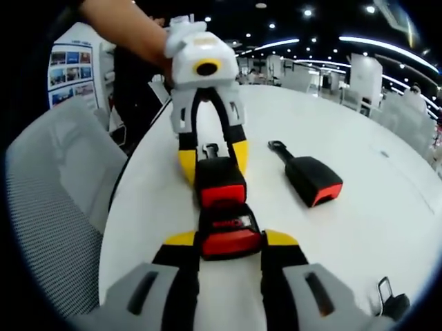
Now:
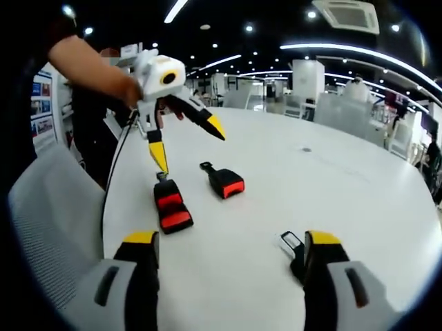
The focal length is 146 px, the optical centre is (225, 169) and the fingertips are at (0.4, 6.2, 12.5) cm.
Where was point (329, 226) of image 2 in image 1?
out of view
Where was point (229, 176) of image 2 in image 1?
[322, 172]
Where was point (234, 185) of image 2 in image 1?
[330, 189]
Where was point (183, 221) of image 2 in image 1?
[239, 249]
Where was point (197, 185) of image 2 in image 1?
[266, 173]
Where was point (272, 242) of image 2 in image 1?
[366, 291]
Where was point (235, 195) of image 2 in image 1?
[326, 202]
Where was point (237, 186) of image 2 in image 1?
[332, 191]
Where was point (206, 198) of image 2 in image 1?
[281, 197]
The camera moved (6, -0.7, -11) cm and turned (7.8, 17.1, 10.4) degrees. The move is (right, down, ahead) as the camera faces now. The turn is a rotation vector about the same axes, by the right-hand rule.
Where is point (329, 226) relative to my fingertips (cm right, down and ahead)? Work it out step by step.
Same point in image 1: out of view, so can't triangulate
Depth ≈ 18.8 cm
Right of the camera ≈ 17.5 cm
Down from the camera ≈ 9.8 cm
Offset = (right, down, depth) - fingertips = (17.5, 9.8, 18.8) - (0.4, 6.2, 12.5) = (17.1, 3.6, 6.3) cm
Would closing now pinch that exact spot? no
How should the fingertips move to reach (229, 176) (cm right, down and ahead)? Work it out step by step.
Same point in image 1: (322, 172)
Lens distortion: too large to triangulate
Depth ≈ 28.5 cm
Right of the camera = (x - centre x) × depth / focal length = (229 - 225) × 28.5 / 146 = 0.8 cm
Down from the camera = (y - centre y) × depth / focal length = (176 - 169) × 28.5 / 146 = 1.4 cm
Offset = (right, down, depth) - fingertips = (0.8, 1.4, 28.5) - (0.4, 6.2, 12.5) = (0.4, -4.8, 16.0) cm
Would closing now pinch that exact spot? no
